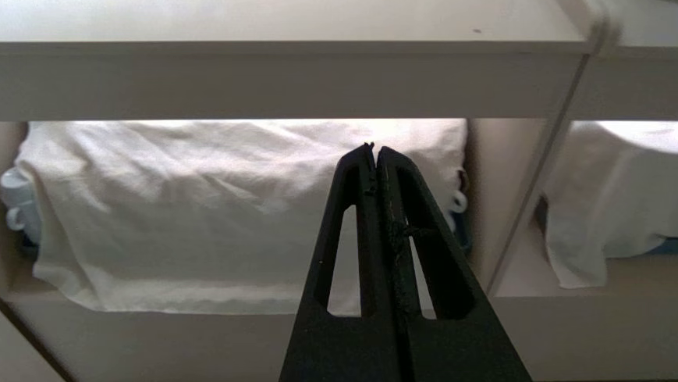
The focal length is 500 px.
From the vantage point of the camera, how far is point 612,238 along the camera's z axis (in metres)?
0.882

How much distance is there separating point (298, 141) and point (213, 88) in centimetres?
31.8

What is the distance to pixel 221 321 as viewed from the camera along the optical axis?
2.968 ft

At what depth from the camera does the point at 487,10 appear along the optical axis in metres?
0.544

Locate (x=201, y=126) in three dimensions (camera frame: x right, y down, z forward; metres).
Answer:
(-0.229, -0.107, 0.847)

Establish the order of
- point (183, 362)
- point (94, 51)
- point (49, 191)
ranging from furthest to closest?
1. point (183, 362)
2. point (49, 191)
3. point (94, 51)

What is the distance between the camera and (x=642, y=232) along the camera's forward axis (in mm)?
874

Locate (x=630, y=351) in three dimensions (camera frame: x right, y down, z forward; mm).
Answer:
(601, 332, 1051)

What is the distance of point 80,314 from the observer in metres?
0.884

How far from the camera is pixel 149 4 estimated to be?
21.31 inches

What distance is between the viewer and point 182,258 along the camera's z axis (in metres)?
0.867

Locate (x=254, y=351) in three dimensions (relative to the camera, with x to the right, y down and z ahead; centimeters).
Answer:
(-16.7, 31.6, 100.5)

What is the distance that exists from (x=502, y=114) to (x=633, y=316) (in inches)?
23.64

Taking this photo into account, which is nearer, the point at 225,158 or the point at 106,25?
the point at 106,25

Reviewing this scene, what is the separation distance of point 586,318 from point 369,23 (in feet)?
2.357

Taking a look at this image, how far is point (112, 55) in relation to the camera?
50.0 cm

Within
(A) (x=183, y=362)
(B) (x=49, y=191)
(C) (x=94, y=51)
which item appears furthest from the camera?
(A) (x=183, y=362)

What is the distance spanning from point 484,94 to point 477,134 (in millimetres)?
307

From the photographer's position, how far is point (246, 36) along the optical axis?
497 millimetres

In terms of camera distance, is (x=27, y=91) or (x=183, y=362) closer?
(x=27, y=91)

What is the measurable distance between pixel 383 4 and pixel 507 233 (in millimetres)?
389

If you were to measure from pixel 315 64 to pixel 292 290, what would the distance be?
460 millimetres
